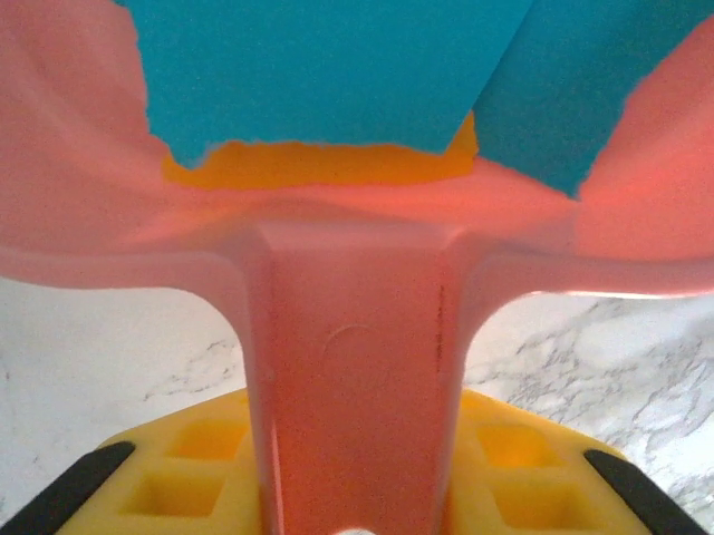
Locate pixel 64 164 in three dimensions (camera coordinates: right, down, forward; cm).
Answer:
(-4.7, -1.6, 7.0)

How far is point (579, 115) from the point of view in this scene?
0.08 metres

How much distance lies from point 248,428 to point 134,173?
0.155ft

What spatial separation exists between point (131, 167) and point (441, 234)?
5.6 cm

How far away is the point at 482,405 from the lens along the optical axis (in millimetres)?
77

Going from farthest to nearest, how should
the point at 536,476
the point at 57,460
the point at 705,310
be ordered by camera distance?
the point at 57,460, the point at 705,310, the point at 536,476

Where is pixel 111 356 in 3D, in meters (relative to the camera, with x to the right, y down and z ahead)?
(-0.068, 0.025, 0.120)

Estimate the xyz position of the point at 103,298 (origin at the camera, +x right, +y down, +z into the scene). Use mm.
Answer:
(-64, 8, 109)

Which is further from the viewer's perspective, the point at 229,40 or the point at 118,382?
the point at 118,382

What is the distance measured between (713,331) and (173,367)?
15.3 cm

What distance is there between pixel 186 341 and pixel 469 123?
3.55 inches

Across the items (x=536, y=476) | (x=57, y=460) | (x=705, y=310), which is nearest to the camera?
(x=536, y=476)

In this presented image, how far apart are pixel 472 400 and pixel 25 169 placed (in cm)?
8.3

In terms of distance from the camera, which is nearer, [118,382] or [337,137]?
[337,137]

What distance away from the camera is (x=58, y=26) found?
0.07 meters

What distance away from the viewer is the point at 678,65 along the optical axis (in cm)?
7.0

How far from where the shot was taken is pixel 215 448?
71 mm

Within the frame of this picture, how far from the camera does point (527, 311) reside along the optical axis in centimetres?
11.6

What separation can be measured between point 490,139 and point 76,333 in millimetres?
113

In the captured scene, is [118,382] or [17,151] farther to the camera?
[118,382]

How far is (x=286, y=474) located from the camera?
6.1 cm

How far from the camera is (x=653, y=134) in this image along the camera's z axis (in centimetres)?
7.0

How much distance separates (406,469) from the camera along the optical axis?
0.199 feet
